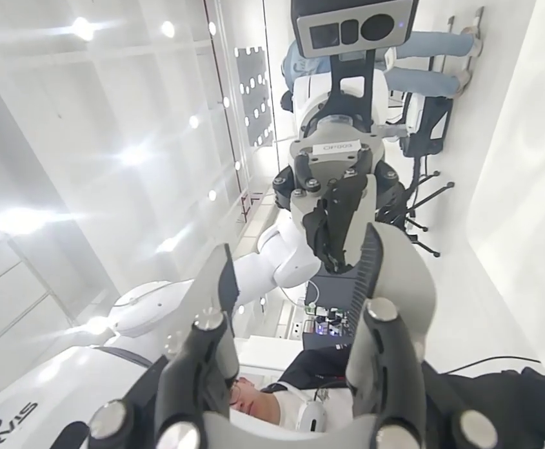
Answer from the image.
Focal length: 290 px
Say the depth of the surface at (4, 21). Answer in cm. approx. 366.0 centimetres
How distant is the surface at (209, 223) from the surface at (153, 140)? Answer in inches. approx. 73.6 inches
